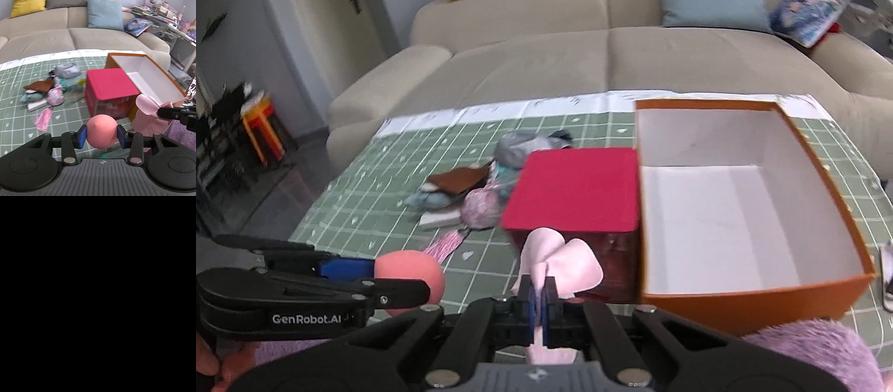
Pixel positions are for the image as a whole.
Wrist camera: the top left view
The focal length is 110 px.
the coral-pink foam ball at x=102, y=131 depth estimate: 5.1 inches
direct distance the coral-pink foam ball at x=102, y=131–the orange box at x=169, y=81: 15.6 inches
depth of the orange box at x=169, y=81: 15.2 inches
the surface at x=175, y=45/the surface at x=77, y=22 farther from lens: the surface at x=175, y=45
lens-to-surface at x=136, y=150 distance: 2.7 inches
